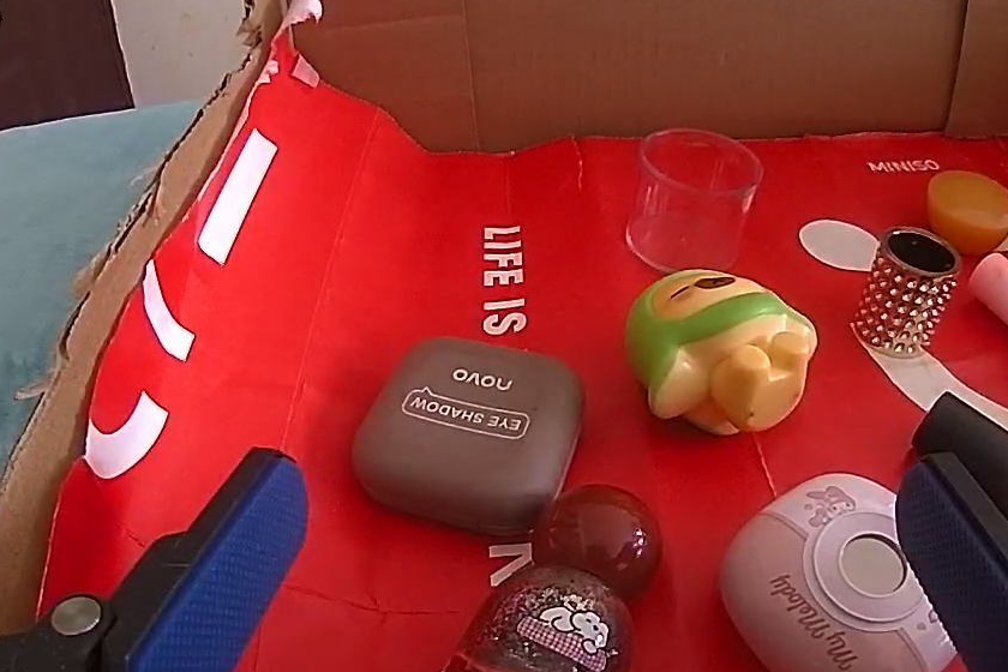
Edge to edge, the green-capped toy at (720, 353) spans 1.7 in.
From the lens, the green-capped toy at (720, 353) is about 6.4 in away.
